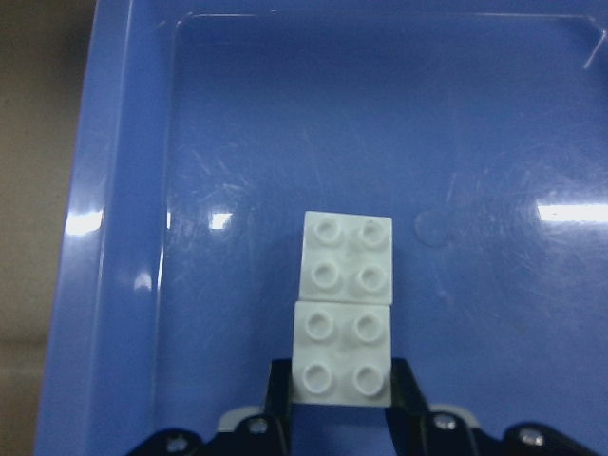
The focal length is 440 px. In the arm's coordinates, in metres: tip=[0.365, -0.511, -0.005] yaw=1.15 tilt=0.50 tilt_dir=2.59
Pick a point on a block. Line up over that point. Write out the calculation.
Block: at (340, 360)
Spot straight below the gripper: (339, 390)
Offset right in the image ≈ -0.003 m
Offset up in the image ≈ 0.007 m
Image right, in the arm's axes = (cos(yaw), sin(yaw)) = (cos(1.15), sin(1.15)) = (0.408, 0.913)
Image up, in the arm's axes = (-sin(yaw), cos(yaw)) = (-0.913, 0.408)
Move = offset right · image right + offset up · image up = -0.003 · (0.408, 0.913) + 0.007 · (-0.913, 0.408) = (-0.008, 0.000) m
New position = tip + move = (0.365, -0.511) + (-0.008, 0.000) = (0.357, -0.511) m
Length of the move = √((-0.008)² + 0.000²) = 0.008 m
Lined up before moving (within 0.02 m)? 0.008 < 0.02, so yes
